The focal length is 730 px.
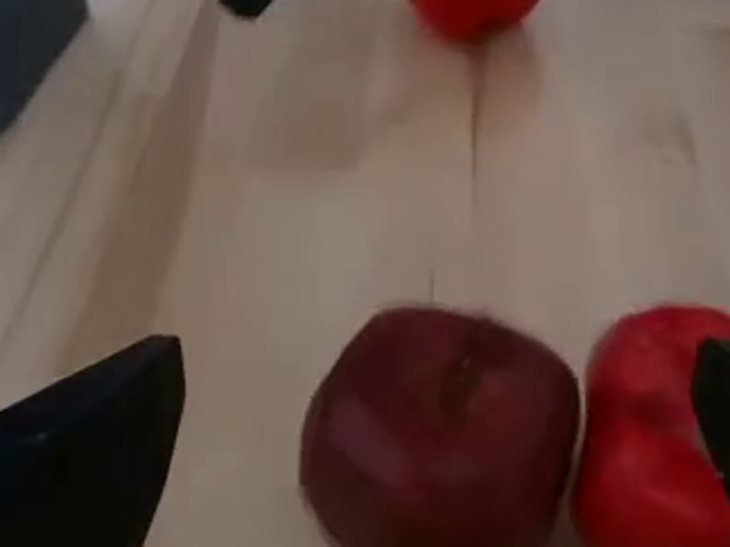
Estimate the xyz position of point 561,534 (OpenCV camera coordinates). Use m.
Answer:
(0.056, 0.074, 0.208)

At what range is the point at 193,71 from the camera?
34.2 centimetres

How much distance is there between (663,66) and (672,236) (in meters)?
0.102

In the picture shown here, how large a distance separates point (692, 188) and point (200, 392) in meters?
0.200

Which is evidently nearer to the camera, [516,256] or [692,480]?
[692,480]

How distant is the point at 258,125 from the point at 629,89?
16.4 cm

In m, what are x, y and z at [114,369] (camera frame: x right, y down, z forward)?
(-0.031, 0.012, 0.092)

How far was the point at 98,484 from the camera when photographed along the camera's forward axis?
82 millimetres

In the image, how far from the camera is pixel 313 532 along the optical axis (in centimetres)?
21.3

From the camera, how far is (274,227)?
28.3cm

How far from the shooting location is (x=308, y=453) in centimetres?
16.4

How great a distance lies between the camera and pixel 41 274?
0.275m

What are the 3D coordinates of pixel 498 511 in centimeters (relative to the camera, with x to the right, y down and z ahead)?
(2.7, 4.8, 14.9)

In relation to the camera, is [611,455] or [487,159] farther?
[487,159]

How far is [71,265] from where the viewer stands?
10.90 inches

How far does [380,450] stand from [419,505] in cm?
1.3

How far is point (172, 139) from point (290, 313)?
10.7cm

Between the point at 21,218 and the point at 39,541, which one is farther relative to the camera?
the point at 21,218

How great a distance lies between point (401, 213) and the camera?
283 mm

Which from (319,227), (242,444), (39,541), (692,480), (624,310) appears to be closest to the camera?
(39,541)

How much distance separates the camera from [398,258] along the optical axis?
0.270m

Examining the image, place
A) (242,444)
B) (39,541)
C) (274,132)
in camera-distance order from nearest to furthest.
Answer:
(39,541) → (242,444) → (274,132)

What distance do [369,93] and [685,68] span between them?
14.5cm
